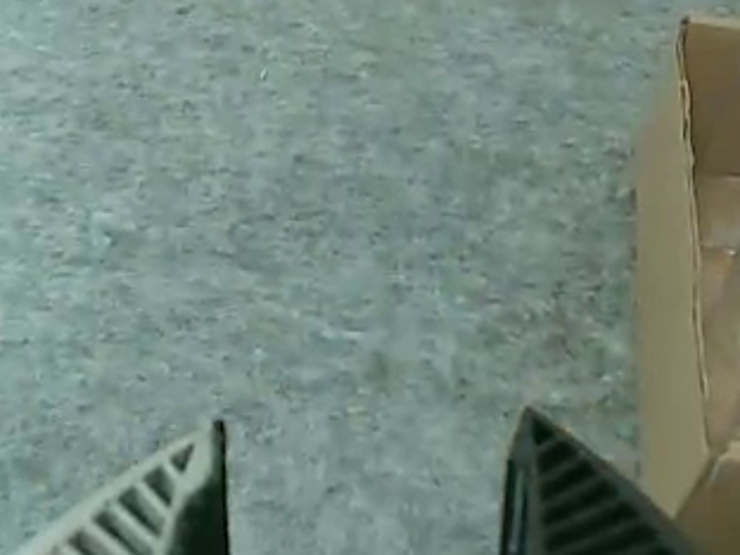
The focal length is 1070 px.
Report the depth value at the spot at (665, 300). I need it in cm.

24.5

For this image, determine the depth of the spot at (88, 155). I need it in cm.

26.5

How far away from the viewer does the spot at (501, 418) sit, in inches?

9.0

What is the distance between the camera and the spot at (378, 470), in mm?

219

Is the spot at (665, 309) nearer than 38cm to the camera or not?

Yes.

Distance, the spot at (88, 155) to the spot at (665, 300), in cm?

14.3

